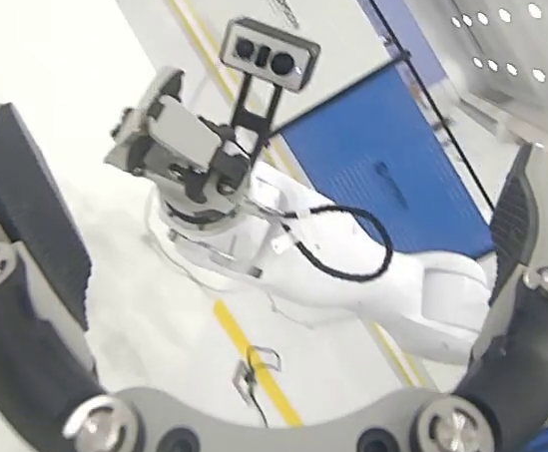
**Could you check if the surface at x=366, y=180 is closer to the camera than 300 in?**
Yes.

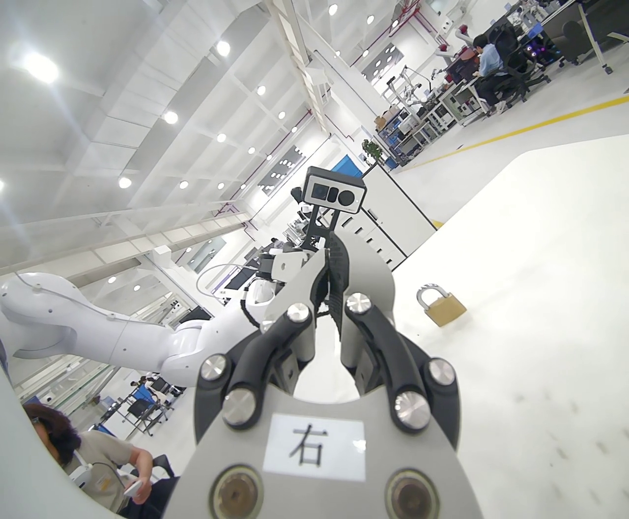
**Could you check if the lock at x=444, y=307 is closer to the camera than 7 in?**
No.

